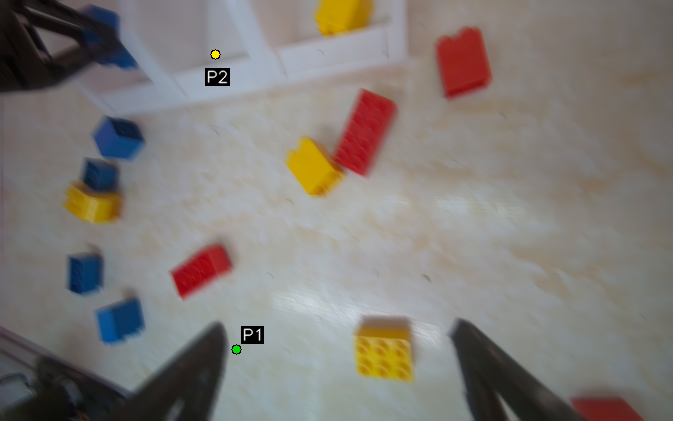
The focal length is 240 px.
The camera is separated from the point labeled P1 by 10.9 inches.
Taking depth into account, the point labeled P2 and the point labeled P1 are 12.8 inches apart.
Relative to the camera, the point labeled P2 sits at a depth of 10.9 inches.
